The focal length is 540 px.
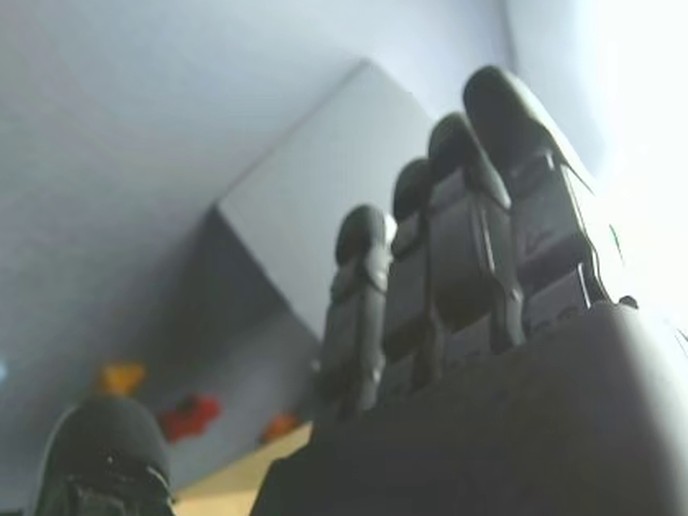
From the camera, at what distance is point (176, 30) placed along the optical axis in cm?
28.2

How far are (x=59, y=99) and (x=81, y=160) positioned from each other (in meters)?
0.04

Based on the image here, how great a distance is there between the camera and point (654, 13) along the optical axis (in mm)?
321

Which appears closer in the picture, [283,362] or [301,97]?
[301,97]

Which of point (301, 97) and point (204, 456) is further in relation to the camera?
point (204, 456)

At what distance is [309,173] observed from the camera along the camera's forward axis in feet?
1.14

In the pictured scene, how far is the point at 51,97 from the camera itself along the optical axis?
268mm

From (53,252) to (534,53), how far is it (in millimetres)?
373

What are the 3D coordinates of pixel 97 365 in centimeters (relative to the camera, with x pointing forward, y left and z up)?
(41.9, 18.9, -8.3)

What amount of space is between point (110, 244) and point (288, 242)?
0.367 ft

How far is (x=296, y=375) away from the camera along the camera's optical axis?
631 mm

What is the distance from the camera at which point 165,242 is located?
14.60 inches

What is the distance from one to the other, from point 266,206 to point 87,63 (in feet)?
0.41

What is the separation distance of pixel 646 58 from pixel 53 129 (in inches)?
13.82

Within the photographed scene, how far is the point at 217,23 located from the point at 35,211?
14.0 centimetres

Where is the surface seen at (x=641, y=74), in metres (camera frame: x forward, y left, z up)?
(0.364, -0.199, 0.123)

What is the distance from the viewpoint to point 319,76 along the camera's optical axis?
0.35m

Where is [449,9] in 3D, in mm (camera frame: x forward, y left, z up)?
(381, -72, 169)

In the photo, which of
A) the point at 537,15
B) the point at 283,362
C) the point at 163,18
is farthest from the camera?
the point at 283,362

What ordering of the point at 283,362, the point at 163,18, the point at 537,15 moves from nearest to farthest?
1. the point at 163,18
2. the point at 537,15
3. the point at 283,362

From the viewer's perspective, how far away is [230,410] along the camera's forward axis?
0.59 metres

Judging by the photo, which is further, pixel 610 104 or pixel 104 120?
pixel 610 104

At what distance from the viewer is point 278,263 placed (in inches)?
13.00
